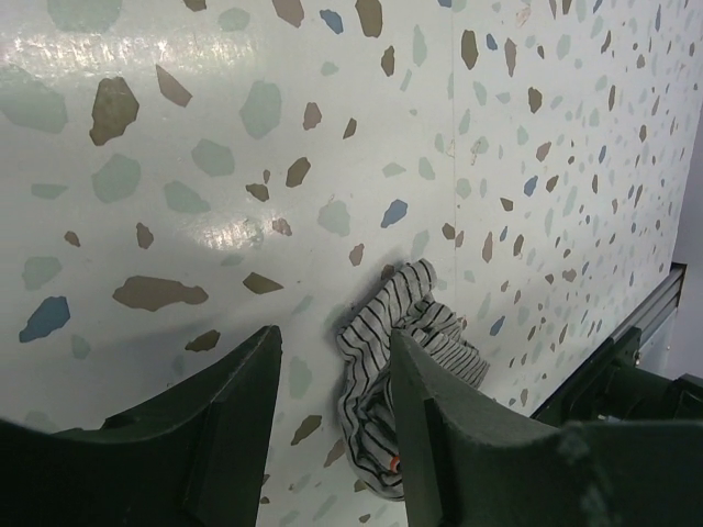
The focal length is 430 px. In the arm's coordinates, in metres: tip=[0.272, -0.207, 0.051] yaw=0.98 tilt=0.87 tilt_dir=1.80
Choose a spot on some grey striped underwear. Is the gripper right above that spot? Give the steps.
Grey striped underwear: pixel (406, 306)
Going straight down, the gripper lands at: (274, 305)
Offset right in the picture ≈ 0.074 m
Offset up in the picture ≈ -0.014 m
Picture right, in the arm's axes = (cos(yaw), sin(yaw)) = (cos(0.98), sin(0.98)) = (0.557, 0.830)
Picture up, in the arm's axes = (-sin(yaw), cos(yaw)) = (-0.830, 0.557)
Move = offset right × picture right + offset up × picture up = 0.074 × (0.557, 0.830) + (-0.014) × (-0.830, 0.557) = (0.053, 0.054) m
Target = tip + move = (0.272, -0.207) + (0.053, 0.054) = (0.325, -0.153) m
Length of the move = √(0.053² + 0.054²) = 0.076 m
Lined up (within 0.02 m)? 0.076 ≥ 0.02, so no
